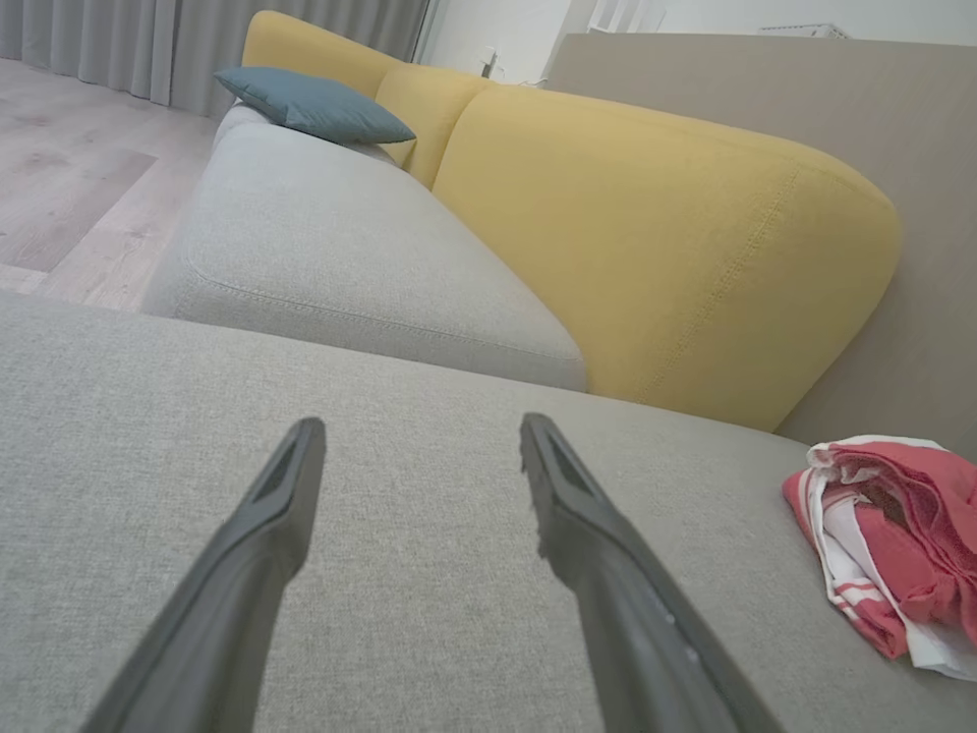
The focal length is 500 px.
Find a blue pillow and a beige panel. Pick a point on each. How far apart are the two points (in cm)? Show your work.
Blue pillow: at (312, 102), depth ≈ 143.9 cm
Beige panel: at (938, 122), depth ≈ 64.7 cm
Gap in the image plane ≈ 113.6 cm
Depth gap = 143.9 − 64.7 = 79.2 cm
Straight-line distance = √(gap in the image plane² + depth gap²) = √(113.6² + 79.2²) = 138.5 cm
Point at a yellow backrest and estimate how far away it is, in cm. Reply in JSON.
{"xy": [664, 234], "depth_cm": 66.6}
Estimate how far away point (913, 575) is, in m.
0.281
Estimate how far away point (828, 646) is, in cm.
26.2
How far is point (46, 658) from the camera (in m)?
0.145
